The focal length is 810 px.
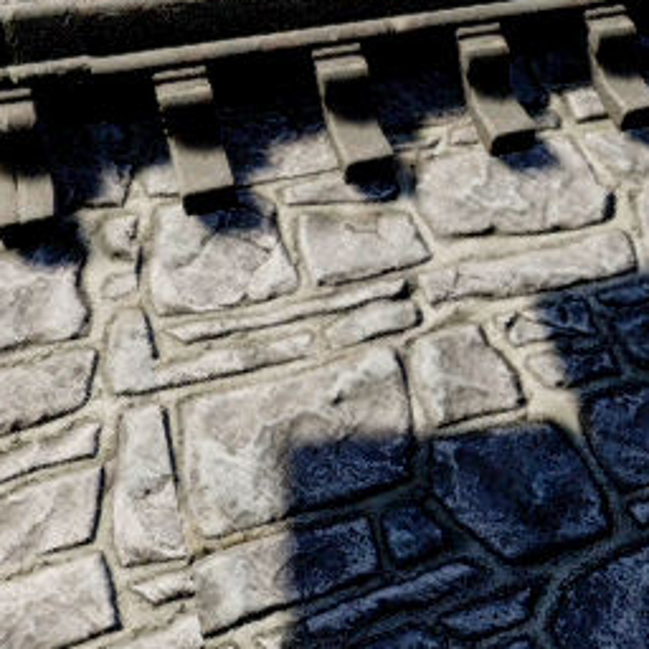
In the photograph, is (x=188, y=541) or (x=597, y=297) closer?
(x=188, y=541)

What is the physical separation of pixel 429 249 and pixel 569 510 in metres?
1.76

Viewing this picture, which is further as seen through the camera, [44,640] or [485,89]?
[485,89]

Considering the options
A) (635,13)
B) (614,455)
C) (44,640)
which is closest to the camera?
(44,640)

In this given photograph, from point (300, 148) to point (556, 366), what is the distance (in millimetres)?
2193

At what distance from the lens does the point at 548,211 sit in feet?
16.8

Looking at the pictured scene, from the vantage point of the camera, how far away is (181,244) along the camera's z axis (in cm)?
502

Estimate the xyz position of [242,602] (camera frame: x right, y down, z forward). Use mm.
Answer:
(-350, 1300, 4075)

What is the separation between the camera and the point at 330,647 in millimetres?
3964

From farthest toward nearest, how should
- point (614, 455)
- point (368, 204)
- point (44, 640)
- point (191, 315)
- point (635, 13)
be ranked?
1. point (635, 13)
2. point (368, 204)
3. point (191, 315)
4. point (614, 455)
5. point (44, 640)

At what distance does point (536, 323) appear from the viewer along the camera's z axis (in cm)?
473

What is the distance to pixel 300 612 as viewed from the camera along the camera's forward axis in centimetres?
404

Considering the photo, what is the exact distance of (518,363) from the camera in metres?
4.61

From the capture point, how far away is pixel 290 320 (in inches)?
188

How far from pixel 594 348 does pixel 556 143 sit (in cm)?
159

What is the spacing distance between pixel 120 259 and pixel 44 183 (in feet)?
2.11

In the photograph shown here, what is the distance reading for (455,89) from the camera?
561 centimetres

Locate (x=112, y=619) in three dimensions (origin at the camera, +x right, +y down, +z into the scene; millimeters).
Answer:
(-919, 1329, 4030)

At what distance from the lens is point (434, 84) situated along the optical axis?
18.5ft

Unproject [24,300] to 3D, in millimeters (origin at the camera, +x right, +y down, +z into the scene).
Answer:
(-1602, -156, 4816)

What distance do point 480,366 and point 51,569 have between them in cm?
236

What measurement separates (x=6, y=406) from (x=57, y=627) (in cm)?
115

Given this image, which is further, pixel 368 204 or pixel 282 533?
pixel 368 204
